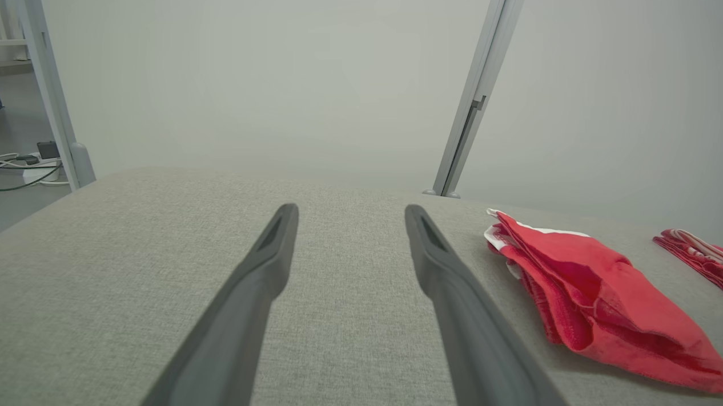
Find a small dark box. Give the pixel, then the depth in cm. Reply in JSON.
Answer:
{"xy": [48, 150], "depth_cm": 109.2}

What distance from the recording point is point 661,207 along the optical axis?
791 mm

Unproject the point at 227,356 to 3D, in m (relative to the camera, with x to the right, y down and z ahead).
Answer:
(-0.027, 0.031, 0.057)

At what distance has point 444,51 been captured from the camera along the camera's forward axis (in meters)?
0.60

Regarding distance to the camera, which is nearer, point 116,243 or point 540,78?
point 116,243

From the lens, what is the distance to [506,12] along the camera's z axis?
0.57 metres

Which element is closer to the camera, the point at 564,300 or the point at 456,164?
the point at 564,300

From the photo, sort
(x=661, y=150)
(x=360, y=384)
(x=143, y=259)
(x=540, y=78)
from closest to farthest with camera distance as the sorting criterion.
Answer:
1. (x=360, y=384)
2. (x=143, y=259)
3. (x=540, y=78)
4. (x=661, y=150)

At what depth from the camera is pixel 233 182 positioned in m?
0.41

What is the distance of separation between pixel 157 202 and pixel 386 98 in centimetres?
51.0

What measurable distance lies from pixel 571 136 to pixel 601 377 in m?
0.67

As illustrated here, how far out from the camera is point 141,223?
0.985 feet

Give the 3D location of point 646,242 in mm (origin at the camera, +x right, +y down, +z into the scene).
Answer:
(453, 64, 433)

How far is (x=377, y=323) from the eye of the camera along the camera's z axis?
0.23 metres

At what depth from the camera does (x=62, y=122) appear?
70.5 centimetres

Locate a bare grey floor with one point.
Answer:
(12, 202)

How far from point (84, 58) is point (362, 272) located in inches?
33.52

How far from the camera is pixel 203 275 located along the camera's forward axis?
9.80 inches

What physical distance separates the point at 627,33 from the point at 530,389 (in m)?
0.87

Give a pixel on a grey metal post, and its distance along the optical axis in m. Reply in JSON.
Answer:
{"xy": [474, 105], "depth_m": 0.680}
